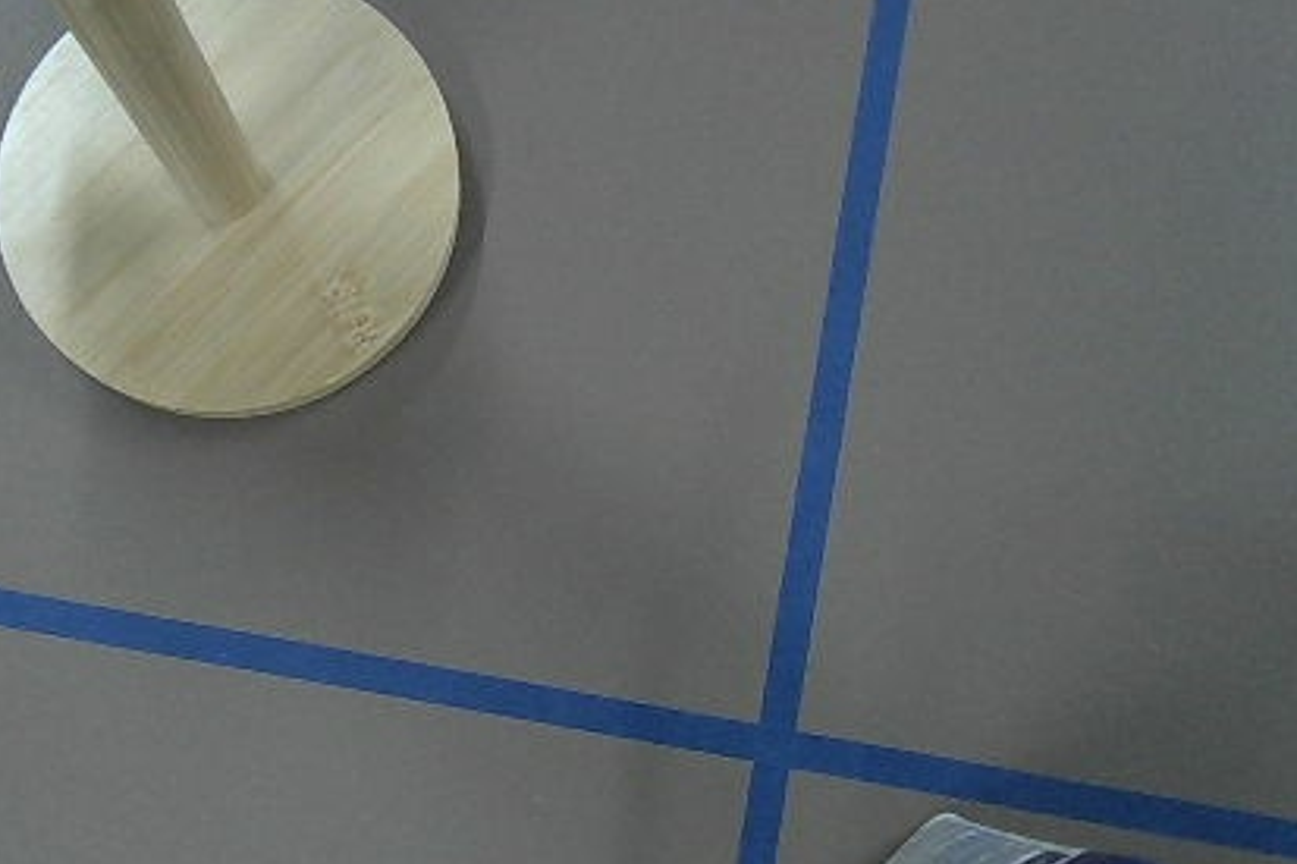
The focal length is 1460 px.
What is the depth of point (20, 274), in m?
0.39
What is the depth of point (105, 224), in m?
0.39
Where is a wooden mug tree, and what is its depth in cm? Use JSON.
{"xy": [230, 199], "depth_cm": 38.1}
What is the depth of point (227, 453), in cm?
39.9
